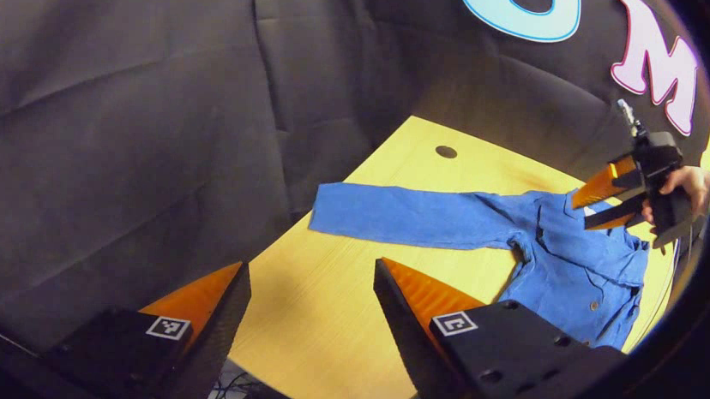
How much more distant from the viewpoint is pixel column 498, row 86 than pixel column 199, row 21 (centimeters)?
Answer: 16 centimetres
How much more distant from the viewpoint is pixel column 333, row 146 than pixel column 393, row 34 (centimeters)?
Answer: 27 centimetres
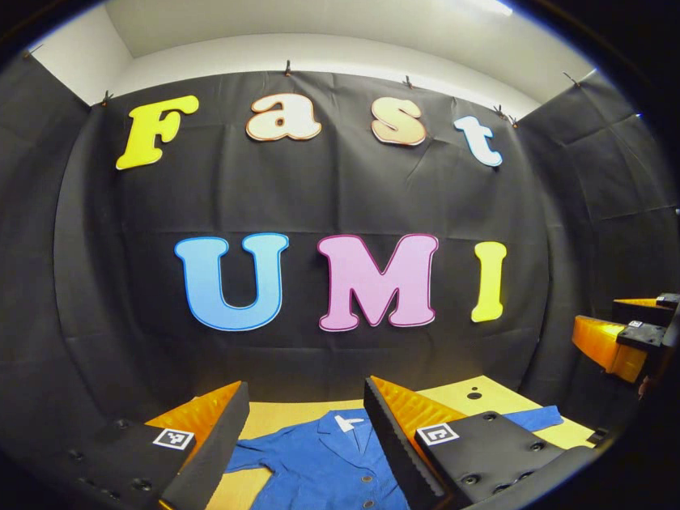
How much more distant from the viewpoint is pixel column 499, row 139 than pixel column 158, row 380 (centimeters)?
Answer: 16 centimetres
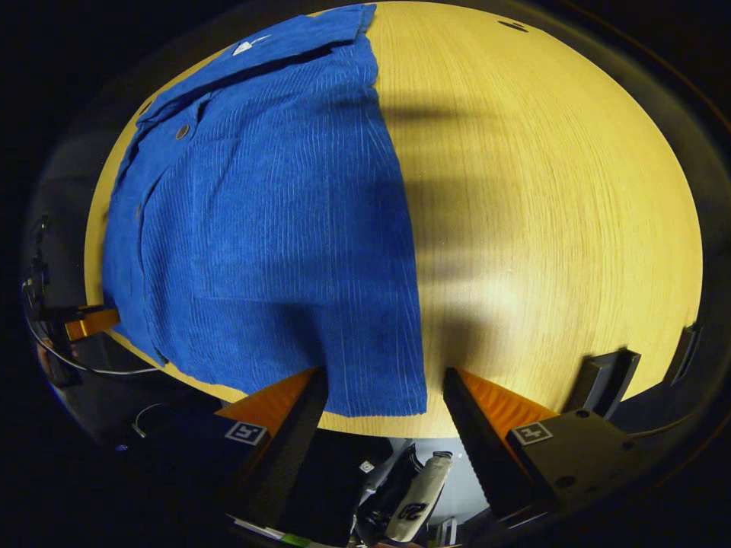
How much more distant from the viewpoint is pixel column 212, row 164 than pixel column 489, row 448 (centimeters)?
Answer: 9 centimetres
